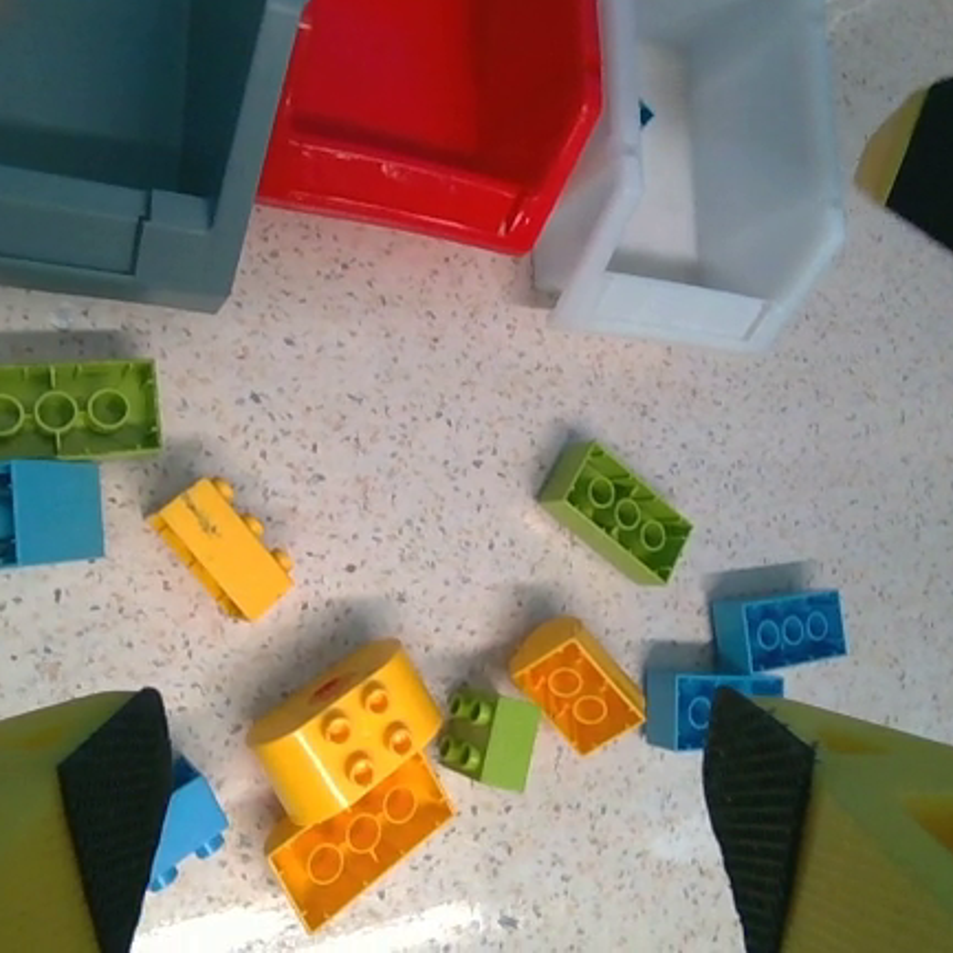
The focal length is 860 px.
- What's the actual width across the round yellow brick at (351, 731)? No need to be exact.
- 6 cm
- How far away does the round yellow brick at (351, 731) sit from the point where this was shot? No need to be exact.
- 28 cm
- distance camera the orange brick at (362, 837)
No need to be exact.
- 30 cm
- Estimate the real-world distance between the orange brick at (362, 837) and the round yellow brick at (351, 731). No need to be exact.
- 5 cm
